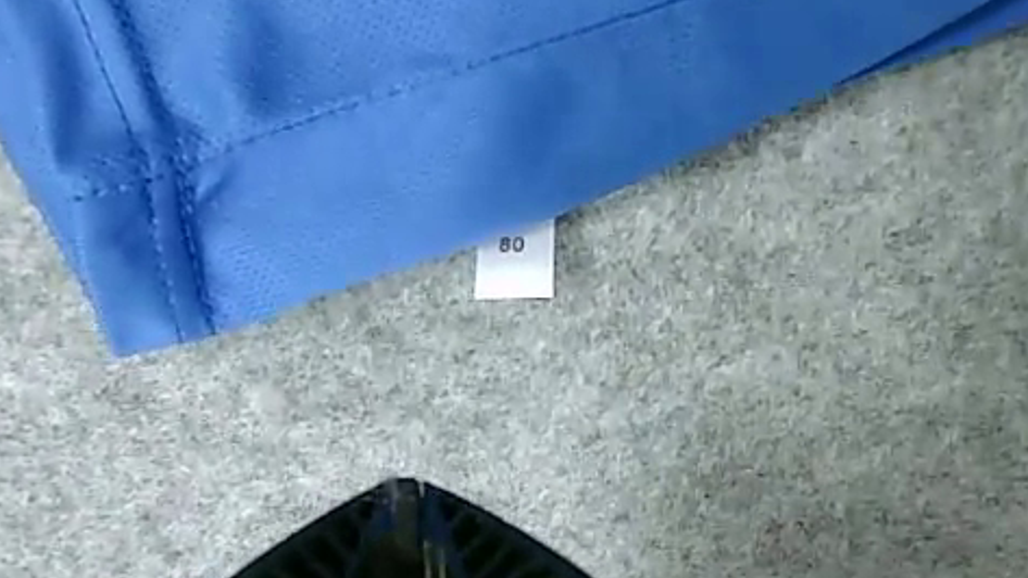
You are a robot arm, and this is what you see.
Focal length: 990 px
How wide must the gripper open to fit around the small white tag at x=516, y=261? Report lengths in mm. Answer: 14 mm
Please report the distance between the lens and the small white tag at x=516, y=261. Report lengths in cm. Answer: 17.9 cm
